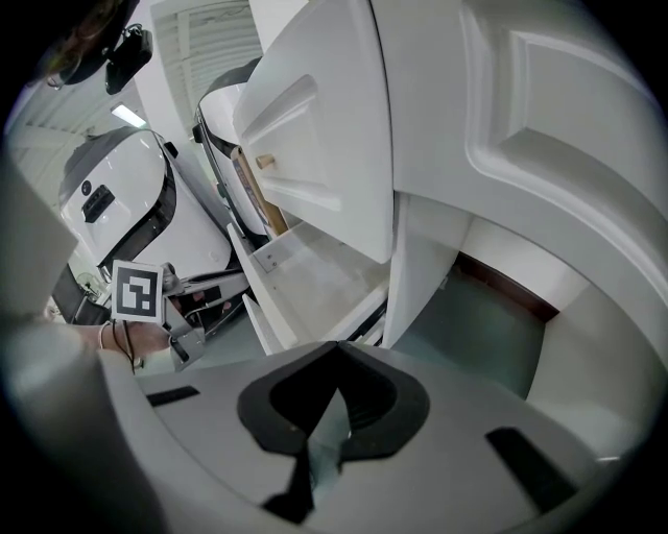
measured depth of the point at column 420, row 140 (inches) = 2.7
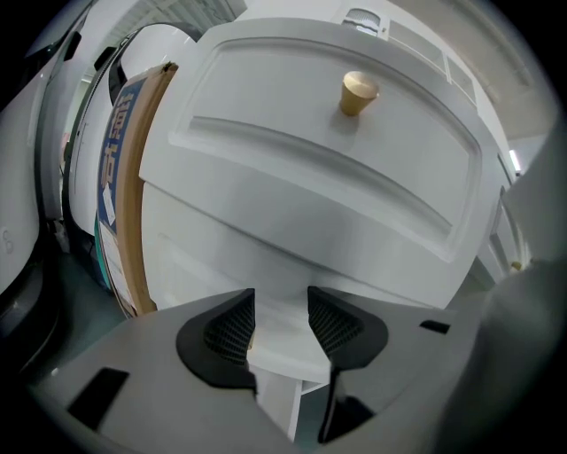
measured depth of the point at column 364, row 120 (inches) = 2.6
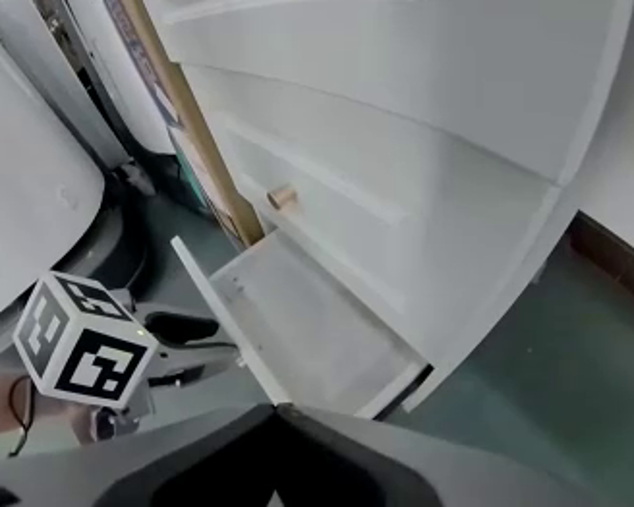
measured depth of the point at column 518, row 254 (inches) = 4.8
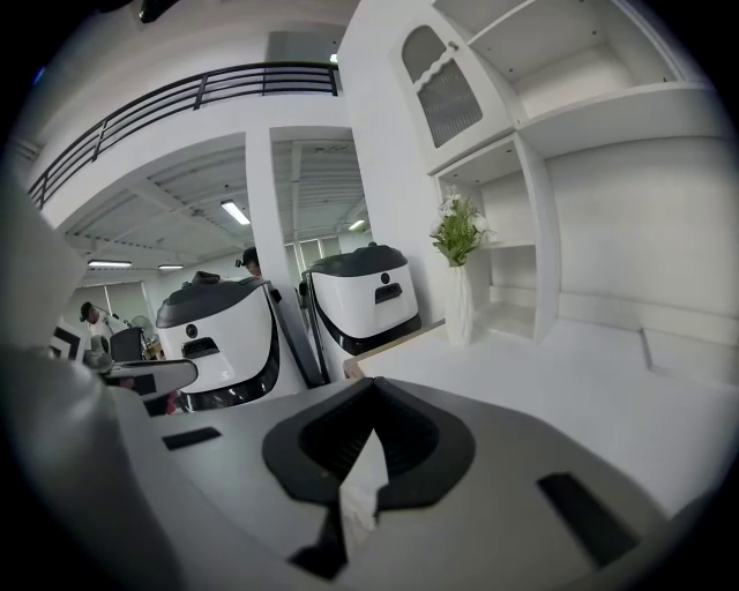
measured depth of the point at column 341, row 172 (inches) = 102.1
